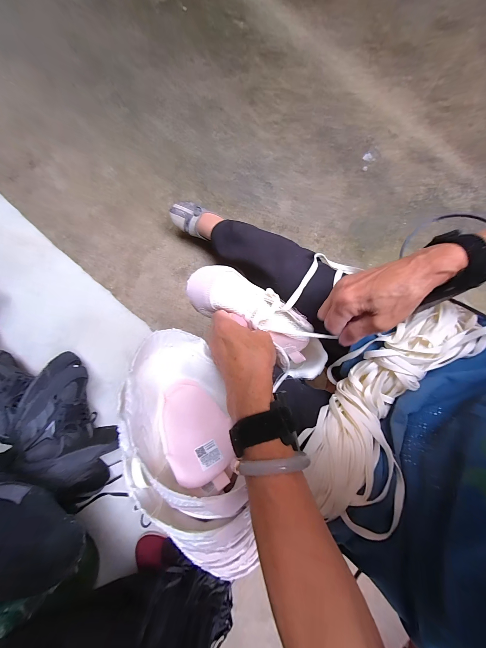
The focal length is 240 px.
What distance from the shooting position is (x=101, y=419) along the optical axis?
0.632m

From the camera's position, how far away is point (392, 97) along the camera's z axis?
0.843 meters

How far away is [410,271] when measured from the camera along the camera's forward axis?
0.227 meters

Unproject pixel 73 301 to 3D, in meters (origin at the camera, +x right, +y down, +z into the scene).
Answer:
(-0.494, -0.066, 0.695)

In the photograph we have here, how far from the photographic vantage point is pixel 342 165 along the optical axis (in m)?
0.790

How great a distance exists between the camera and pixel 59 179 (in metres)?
0.766

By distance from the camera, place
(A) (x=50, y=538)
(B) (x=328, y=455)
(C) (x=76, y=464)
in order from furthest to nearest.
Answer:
1. (C) (x=76, y=464)
2. (A) (x=50, y=538)
3. (B) (x=328, y=455)

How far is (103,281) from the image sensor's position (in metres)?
0.708

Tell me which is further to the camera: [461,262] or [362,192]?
[362,192]

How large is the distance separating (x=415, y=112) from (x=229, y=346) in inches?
45.72

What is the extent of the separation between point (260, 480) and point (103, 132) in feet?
3.475

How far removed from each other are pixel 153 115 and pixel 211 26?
16.98 inches

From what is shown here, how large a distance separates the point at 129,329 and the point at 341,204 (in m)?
0.758

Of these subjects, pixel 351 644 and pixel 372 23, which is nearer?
pixel 351 644

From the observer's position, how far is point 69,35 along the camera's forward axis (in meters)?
0.879

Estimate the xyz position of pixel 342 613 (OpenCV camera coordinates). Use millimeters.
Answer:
(56, 164, 135)

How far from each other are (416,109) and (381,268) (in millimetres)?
1038

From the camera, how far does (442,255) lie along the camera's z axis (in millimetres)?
219

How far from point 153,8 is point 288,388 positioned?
1445 mm

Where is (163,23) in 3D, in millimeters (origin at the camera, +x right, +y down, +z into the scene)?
(-286, -1084, 860)

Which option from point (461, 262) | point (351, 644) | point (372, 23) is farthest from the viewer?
point (372, 23)

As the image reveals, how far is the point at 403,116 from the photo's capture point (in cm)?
83.1

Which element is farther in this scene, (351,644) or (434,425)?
(434,425)
